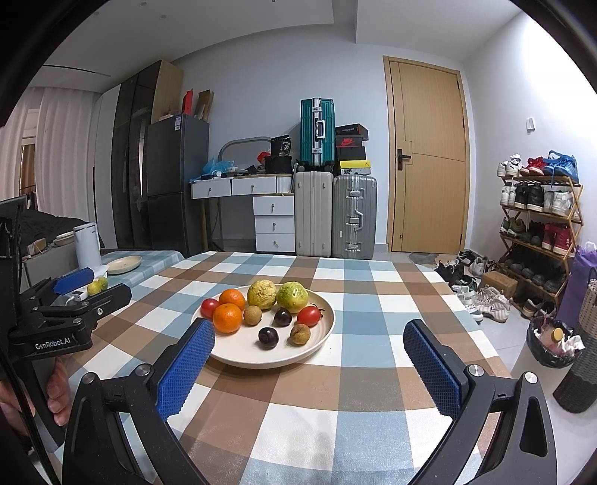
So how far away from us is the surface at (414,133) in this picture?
about 233.5 cm
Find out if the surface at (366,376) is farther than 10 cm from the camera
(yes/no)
yes
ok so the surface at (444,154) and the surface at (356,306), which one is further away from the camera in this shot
the surface at (444,154)
